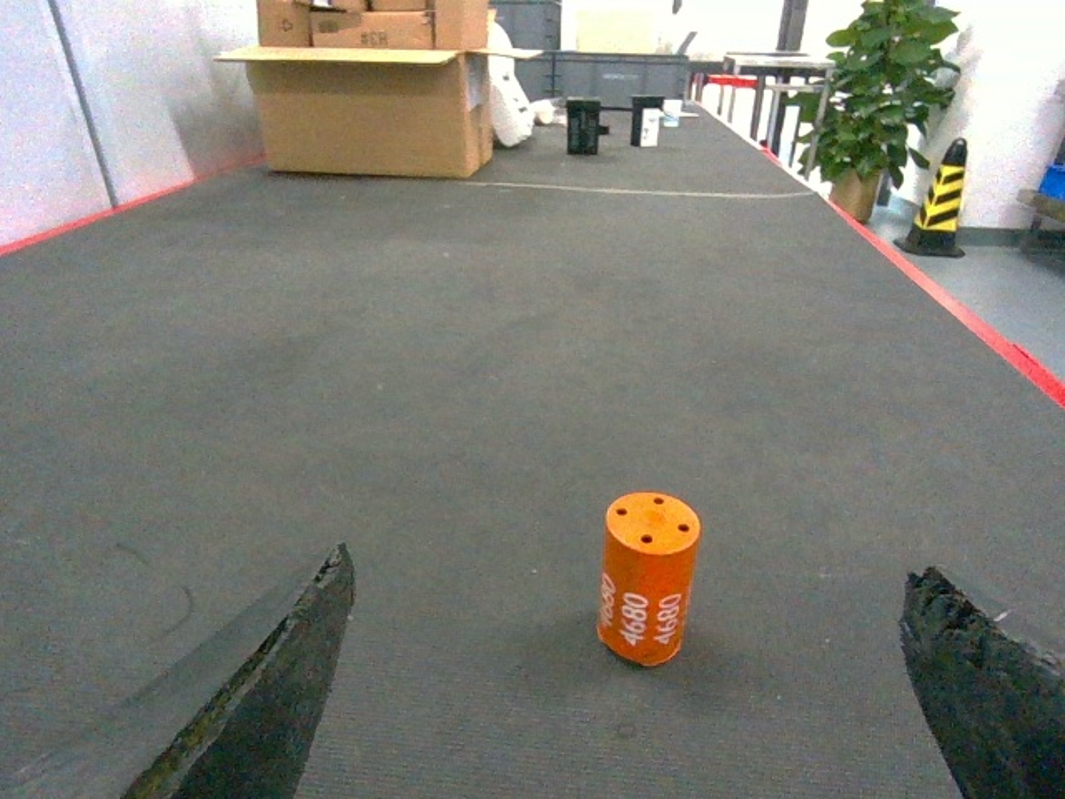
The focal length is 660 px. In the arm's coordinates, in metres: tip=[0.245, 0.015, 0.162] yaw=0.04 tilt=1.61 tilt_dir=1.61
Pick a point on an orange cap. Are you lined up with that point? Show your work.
Orange cap: at (648, 576)
Going straight down, the gripper lands: below the picture
Offset right in the picture ≈ 0.038 m
Offset up in the picture ≈ 0.158 m
Picture right, in the arm's axes = (cos(yaw), sin(yaw)) = (cos(0.04), sin(0.04)) = (0.999, 0.040)
Picture up, in the arm's axes = (-sin(yaw), cos(yaw)) = (-0.040, 0.999)
Move = offset right × picture right + offset up × picture up = 0.038 × (0.999, 0.040) + 0.158 × (-0.040, 0.999) = (0.032, 0.159) m
Target = tip + move = (0.245, 0.015) + (0.032, 0.159) = (0.277, 0.174) m
Length of the move = √(0.032² + 0.159²) = 0.162 m
Lined up (within 0.02 m)? 0.162 ≥ 0.02, so no
